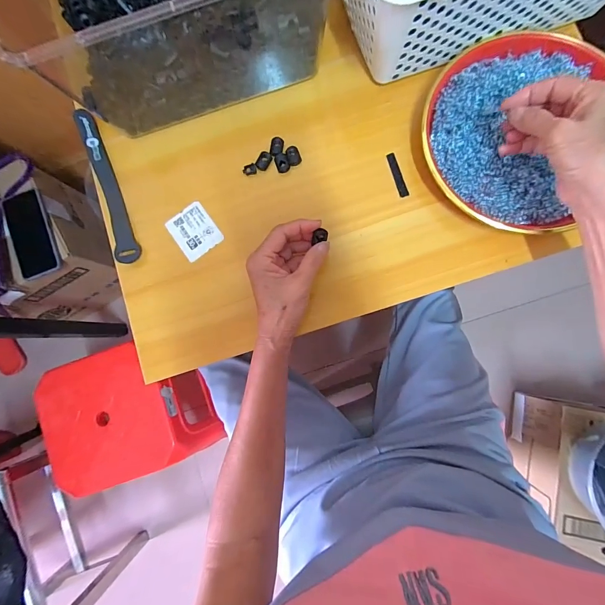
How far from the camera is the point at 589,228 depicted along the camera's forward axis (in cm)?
27.8

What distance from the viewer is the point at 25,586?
54.7 centimetres

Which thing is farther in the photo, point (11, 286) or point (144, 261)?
point (11, 286)

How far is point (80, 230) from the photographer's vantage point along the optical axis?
0.735 m

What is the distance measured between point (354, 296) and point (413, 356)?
24.8cm

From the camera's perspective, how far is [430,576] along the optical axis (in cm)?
23.4

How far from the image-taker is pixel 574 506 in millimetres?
611

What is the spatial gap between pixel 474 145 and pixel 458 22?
115 millimetres

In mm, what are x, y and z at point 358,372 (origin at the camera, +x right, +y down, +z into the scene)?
(143, 177, 835)

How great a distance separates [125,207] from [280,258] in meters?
0.206

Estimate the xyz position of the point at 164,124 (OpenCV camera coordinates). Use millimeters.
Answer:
(-169, -216, 399)

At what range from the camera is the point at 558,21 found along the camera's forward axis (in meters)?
0.367

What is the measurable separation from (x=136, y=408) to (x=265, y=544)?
16.64 inches

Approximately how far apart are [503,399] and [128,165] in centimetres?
92.6

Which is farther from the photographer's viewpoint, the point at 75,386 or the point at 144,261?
the point at 75,386

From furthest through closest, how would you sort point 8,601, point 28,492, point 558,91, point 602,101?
point 28,492 > point 8,601 > point 558,91 > point 602,101

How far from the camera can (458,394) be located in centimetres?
48.8

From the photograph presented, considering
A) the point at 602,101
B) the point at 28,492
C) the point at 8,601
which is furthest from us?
the point at 28,492

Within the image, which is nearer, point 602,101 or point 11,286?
point 602,101

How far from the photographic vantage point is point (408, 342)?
0.571m

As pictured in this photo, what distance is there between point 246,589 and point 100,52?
56.6cm

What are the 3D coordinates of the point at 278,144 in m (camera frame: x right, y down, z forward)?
(-0.028, -0.185, 0.384)

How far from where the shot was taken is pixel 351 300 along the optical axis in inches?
14.28
